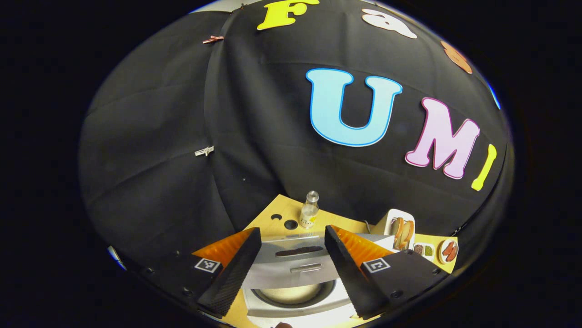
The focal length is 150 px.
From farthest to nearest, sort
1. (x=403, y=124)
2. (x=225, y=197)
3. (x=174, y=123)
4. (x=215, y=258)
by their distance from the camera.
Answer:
(x=225, y=197), (x=174, y=123), (x=403, y=124), (x=215, y=258)

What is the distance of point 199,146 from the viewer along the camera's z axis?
0.623 metres

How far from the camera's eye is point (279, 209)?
24.68 inches

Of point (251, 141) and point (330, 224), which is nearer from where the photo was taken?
point (330, 224)

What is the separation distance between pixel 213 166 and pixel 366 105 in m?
0.783

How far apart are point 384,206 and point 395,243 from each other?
0.848 feet

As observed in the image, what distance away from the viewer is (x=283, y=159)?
0.610 meters

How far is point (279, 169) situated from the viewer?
0.638 metres

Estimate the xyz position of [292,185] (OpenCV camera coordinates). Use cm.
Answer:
(0.3, 9.3, 65.3)

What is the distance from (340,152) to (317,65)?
14.93 inches

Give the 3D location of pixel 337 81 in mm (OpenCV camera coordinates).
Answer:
(155, -329, 396)

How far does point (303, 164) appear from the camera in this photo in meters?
0.591

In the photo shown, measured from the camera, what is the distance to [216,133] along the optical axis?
64.8 cm

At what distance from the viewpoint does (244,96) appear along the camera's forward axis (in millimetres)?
531

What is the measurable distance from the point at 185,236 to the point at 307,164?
862 millimetres

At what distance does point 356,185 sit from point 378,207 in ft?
0.558

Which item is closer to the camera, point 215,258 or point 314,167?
point 215,258

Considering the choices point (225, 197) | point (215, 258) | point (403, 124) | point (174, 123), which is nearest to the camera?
point (215, 258)

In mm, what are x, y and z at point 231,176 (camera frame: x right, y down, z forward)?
(-335, 54, 758)

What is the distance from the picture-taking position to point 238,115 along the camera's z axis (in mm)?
594

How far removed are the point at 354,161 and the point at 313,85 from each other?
0.345 m

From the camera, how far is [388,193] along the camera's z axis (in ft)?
1.609
